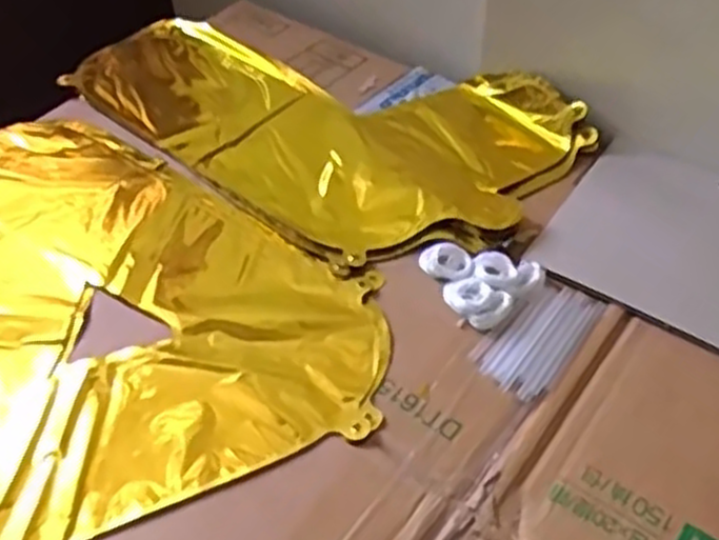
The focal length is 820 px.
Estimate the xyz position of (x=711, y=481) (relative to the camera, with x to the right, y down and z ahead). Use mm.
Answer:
(190, 114, 449)

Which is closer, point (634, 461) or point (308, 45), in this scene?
point (634, 461)

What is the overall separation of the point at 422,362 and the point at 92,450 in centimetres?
19.6

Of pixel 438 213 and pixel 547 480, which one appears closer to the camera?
pixel 547 480

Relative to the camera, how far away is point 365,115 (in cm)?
67.6

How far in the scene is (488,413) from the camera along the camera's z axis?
478 mm

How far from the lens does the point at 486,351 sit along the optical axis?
1.656 ft

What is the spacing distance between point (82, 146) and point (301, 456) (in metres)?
0.335

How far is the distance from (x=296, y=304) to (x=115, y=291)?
0.120 m

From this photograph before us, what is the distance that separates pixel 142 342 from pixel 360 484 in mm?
163

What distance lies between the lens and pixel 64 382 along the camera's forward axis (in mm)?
492

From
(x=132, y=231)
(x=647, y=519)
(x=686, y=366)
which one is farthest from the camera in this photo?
(x=132, y=231)

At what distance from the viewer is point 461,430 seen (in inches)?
18.58

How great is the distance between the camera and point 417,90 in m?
0.705

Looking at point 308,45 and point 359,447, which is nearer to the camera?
point 359,447

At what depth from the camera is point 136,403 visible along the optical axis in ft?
1.571

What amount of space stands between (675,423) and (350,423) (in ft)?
0.614

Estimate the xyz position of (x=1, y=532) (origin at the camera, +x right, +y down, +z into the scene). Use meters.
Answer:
(-0.184, 0.134, 0.431)

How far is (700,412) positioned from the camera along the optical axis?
0.481 metres

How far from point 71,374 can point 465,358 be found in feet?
0.781

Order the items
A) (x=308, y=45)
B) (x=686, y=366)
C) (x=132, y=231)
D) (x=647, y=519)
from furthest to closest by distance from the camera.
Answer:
(x=308, y=45) → (x=132, y=231) → (x=686, y=366) → (x=647, y=519)

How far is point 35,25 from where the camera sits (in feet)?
3.249

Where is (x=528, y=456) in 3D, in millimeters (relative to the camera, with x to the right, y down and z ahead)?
(94, 103, 461)
